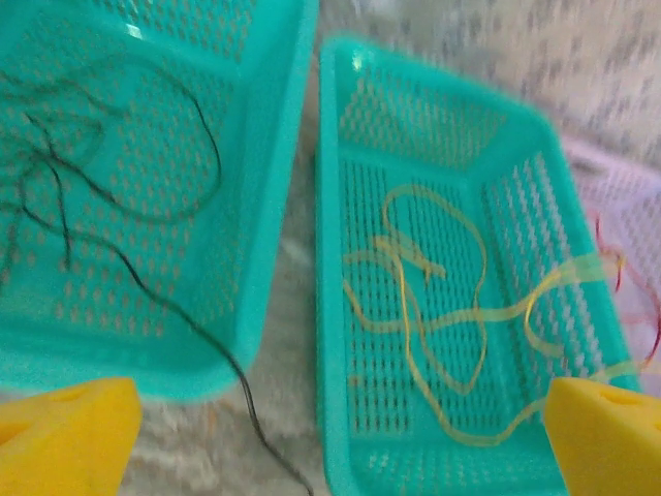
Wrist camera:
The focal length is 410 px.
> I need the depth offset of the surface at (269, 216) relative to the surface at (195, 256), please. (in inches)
-3.0 in
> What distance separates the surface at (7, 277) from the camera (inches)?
10.1 in
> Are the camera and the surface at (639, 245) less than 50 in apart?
Yes
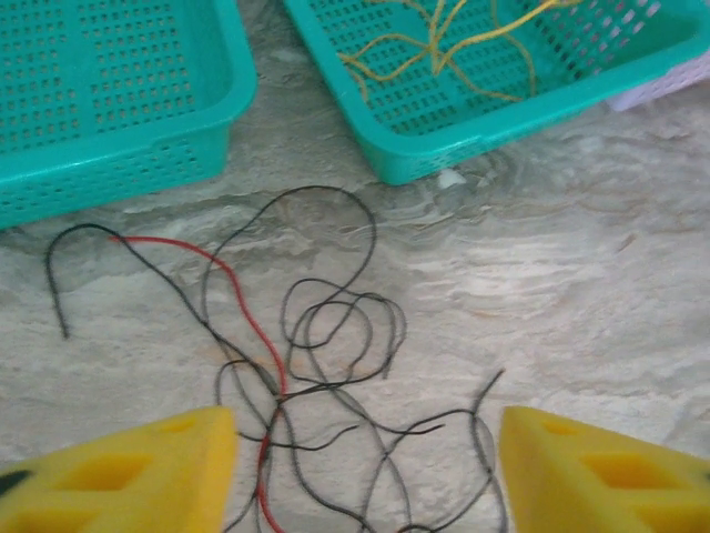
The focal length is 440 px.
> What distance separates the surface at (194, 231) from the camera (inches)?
12.6 in
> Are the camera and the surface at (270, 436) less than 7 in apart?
No
